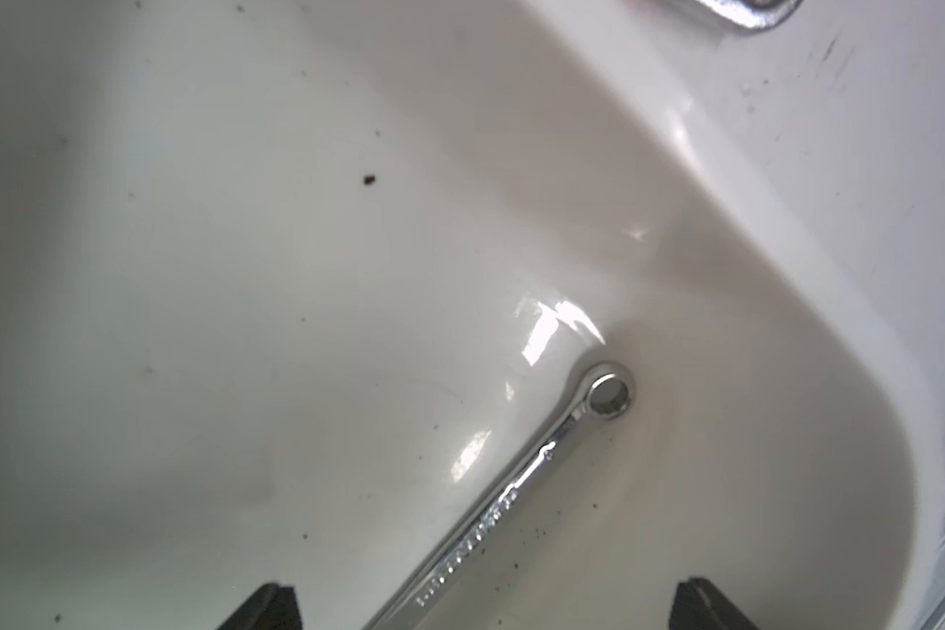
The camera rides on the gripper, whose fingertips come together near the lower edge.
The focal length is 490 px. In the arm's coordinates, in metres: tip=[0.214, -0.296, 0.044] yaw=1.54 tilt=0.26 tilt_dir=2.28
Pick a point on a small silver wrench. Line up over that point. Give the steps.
Small silver wrench: at (492, 514)
Going straight down, the gripper lands at: (467, 495)
Offset right in the image ≈ 0.007 m
Offset up in the image ≈ -0.007 m
Image right, in the arm's axes = (cos(yaw), sin(yaw)) = (cos(1.54), sin(1.54)) = (0.031, 1.000)
Image up, in the arm's axes = (-sin(yaw), cos(yaw)) = (-1.000, 0.031)
Move = offset right × image right + offset up × image up = 0.007 × (0.031, 1.000) + (-0.007) × (-1.000, 0.031) = (0.007, 0.007) m
Goal = tip + move = (0.214, -0.296) + (0.007, 0.007) = (0.221, -0.289) m
Distance to move = √(0.007² + 0.007²) = 0.010 m
Already lined up (within 0.02 m)? 0.010 < 0.02, so yes
